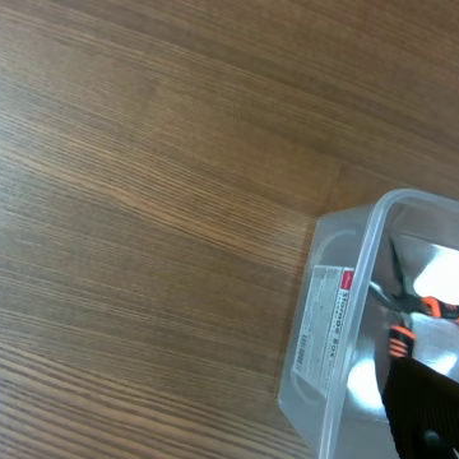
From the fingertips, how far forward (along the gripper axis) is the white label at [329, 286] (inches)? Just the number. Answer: 6.4
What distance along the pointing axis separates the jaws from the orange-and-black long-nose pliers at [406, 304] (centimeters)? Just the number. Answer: 20.9
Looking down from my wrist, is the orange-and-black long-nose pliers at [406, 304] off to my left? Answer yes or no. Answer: No
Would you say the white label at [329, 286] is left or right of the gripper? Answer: right
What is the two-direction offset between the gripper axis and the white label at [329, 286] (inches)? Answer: right: 3.6, then down: 3.3
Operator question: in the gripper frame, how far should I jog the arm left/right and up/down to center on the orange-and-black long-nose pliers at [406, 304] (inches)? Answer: right: 6.9, then down: 5.2
